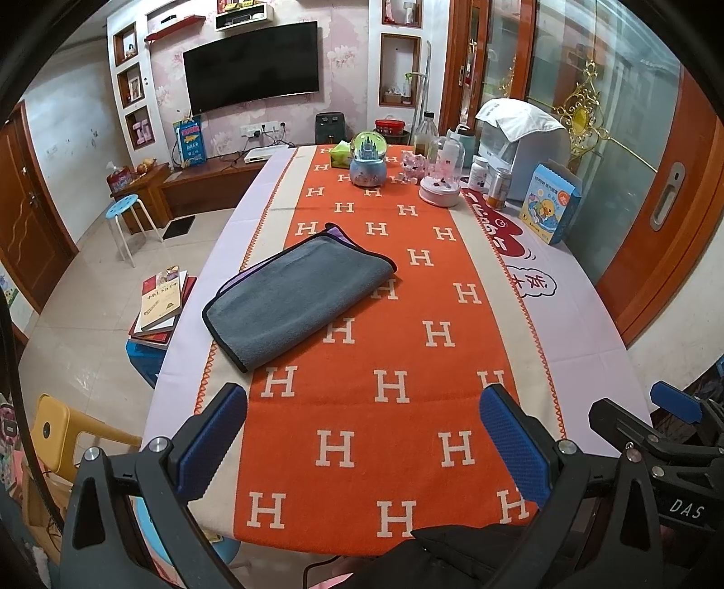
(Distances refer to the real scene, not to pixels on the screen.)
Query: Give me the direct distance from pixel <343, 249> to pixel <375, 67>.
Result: 190.6 cm.
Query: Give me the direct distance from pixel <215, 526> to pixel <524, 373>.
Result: 47.5 cm.
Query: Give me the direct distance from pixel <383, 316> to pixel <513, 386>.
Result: 22.8 cm.
